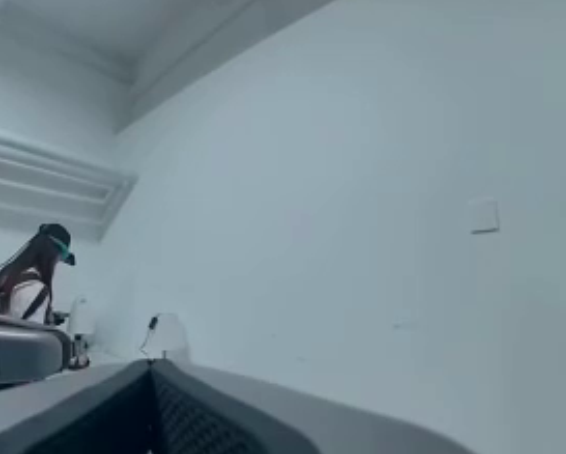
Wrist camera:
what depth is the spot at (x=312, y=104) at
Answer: 144 cm
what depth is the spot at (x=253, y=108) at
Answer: 162 cm
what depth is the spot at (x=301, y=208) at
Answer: 141 cm
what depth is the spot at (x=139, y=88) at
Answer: 251 cm
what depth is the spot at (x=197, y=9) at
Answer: 219 cm
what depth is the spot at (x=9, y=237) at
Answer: 166 cm
